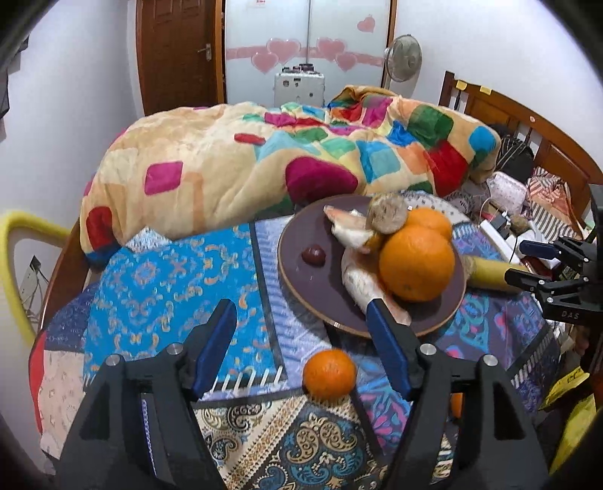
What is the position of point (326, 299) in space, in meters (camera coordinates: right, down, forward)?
(0.020, 0.048, 0.191)

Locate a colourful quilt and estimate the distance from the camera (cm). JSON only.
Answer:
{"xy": [226, 170], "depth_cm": 43.9}

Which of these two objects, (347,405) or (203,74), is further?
(203,74)

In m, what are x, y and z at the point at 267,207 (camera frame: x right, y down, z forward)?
(-0.065, -0.065, 0.424)

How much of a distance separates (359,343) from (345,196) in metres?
0.18

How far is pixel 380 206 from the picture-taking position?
6.83 inches

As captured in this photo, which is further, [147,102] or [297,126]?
[147,102]

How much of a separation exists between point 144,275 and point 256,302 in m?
0.13

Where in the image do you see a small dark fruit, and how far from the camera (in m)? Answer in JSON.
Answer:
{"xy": [314, 255], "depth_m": 0.220}

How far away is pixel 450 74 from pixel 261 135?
4.911 ft

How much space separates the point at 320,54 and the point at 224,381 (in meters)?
2.16

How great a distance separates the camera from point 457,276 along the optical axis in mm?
196

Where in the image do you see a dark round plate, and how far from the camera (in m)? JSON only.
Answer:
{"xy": [292, 271], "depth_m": 0.206}

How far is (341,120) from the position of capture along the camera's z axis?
2.923 ft

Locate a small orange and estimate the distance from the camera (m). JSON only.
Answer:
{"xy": [330, 373], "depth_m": 0.130}

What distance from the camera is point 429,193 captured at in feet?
1.73

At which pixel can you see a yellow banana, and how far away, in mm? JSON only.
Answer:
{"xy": [490, 271], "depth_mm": 188}

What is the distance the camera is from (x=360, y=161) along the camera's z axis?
51.1cm

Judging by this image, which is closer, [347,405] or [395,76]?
[347,405]

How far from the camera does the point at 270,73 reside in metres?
1.52

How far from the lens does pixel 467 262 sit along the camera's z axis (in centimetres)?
20.2

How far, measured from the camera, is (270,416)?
127 mm
